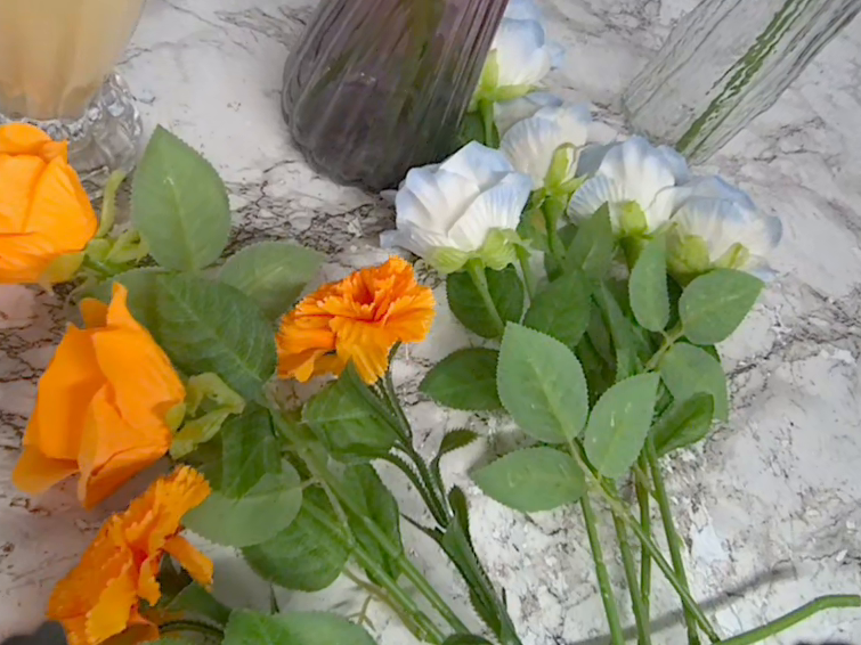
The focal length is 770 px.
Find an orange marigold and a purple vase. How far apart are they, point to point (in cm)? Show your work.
Orange marigold: at (372, 310), depth ≈ 30.5 cm
Purple vase: at (395, 45), depth ≈ 36.6 cm
Gap across the image ≈ 11.3 cm
Depth gap = 36.6 - 30.5 = 6.1 cm
Total distance = √(gap across the image² + depth gap²) = √(11.3² + 6.1²) = 12.8 cm
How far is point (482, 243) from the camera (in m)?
0.375
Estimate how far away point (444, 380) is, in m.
0.378
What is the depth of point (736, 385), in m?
0.481
